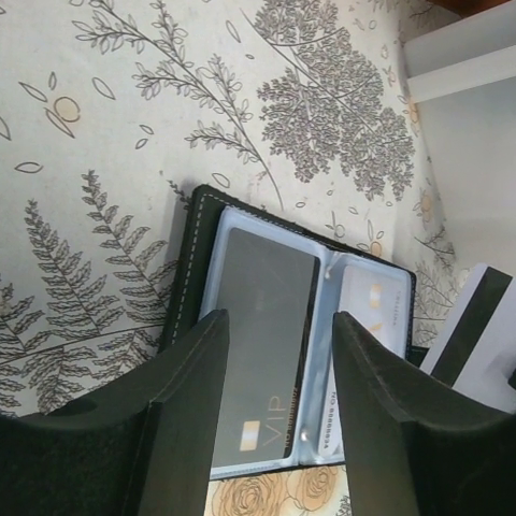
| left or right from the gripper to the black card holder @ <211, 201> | left |
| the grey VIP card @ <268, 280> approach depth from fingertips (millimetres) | 29 |
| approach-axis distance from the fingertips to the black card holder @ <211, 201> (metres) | 0.039 |
